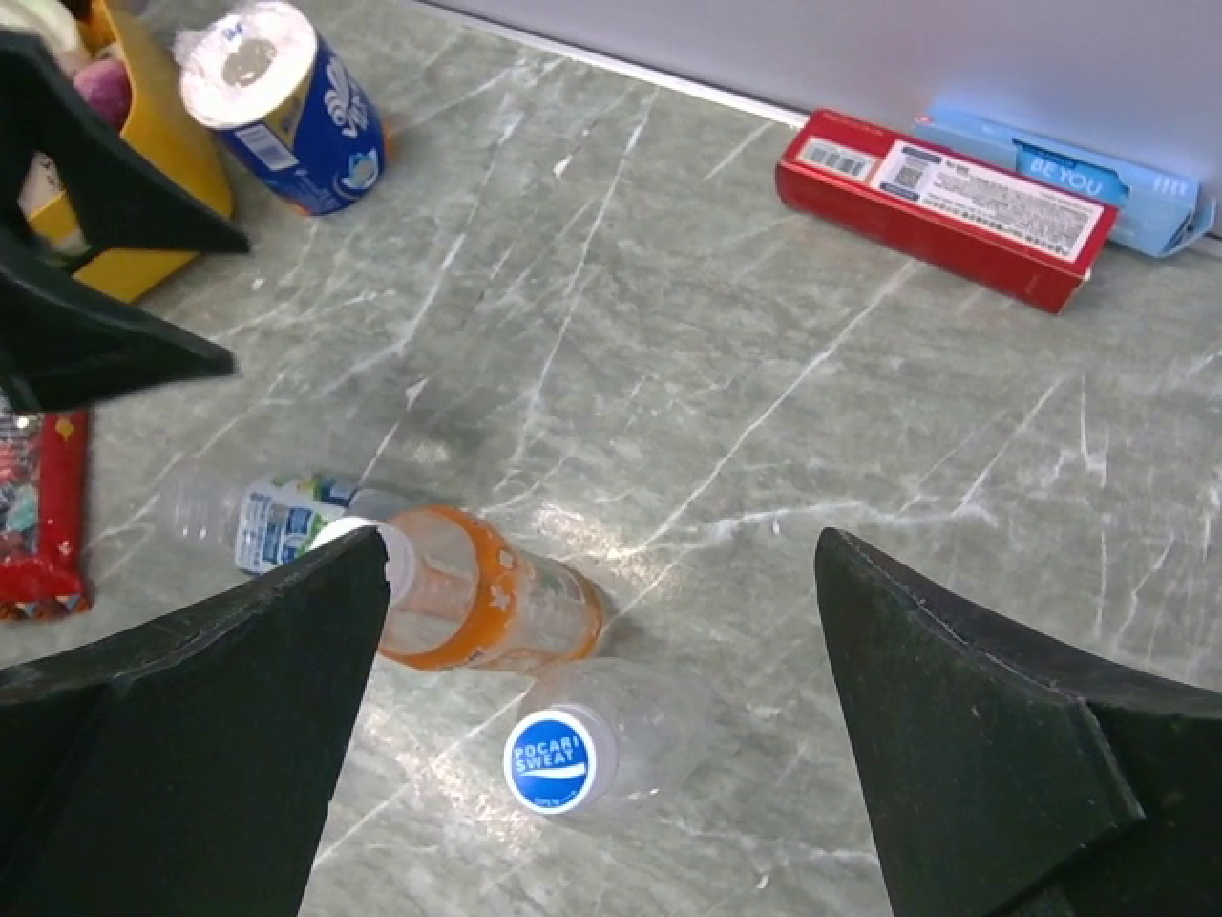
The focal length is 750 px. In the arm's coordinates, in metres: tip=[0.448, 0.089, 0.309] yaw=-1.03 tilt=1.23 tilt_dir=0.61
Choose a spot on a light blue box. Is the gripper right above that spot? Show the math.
Light blue box: at (1066, 176)
Going straight down, the gripper lands at: (732, 660)
Gap right in the image ≈ 0.212 m
Gap up in the image ≈ 0.268 m
Image right, in the arm's axes = (cos(yaw), sin(yaw)) = (cos(-1.03), sin(-1.03)) = (0.515, -0.857)
Image up, in the arm's axes = (-sin(yaw), cos(yaw)) = (0.857, 0.515)
Move = gap right × image right + gap up × image up = 0.212 × (0.515, -0.857) + 0.268 × (0.857, 0.515) = (0.339, -0.044) m
Goal = tip + move = (0.448, 0.089) + (0.339, -0.044) = (0.787, 0.045) m
Distance to move = √(0.339² + (-0.044)²) = 0.342 m
Lined up (within 0.02 m)? 0.342 ≥ 0.02, so no
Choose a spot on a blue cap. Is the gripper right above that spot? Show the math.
Blue cap: at (548, 761)
Going straight down, the gripper lands at: (732, 660)
Gap right in the image ≈ -0.037 m
Gap up in the image ≈ -0.043 m
Image right, in the arm's axes = (cos(yaw), sin(yaw)) = (cos(-1.03), sin(-1.03)) = (0.515, -0.857)
Image up, in the arm's axes = (-sin(yaw), cos(yaw)) = (0.857, 0.515)
Move = gap right × image right + gap up × image up = -0.037 × (0.515, -0.857) + (-0.043) × (0.857, 0.515) = (-0.056, 0.010) m
Goal = tip + move = (0.448, 0.089) + (-0.056, 0.010) = (0.392, 0.099) m
Distance to move = √((-0.056)² + 0.010²) = 0.057 m
Lined up (within 0.02 m)? 0.057 ≥ 0.02, so no
